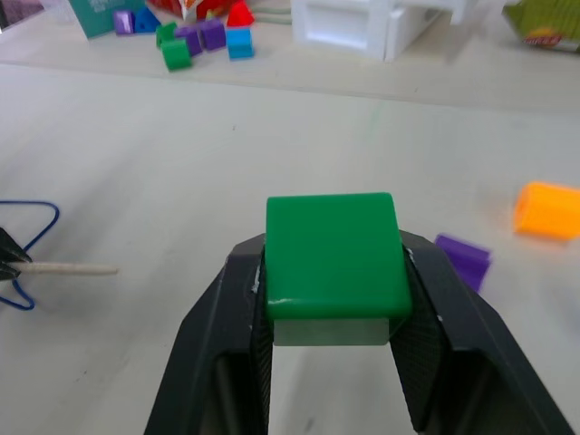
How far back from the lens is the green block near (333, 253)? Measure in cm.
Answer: 7.4
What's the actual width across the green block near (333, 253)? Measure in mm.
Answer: 28
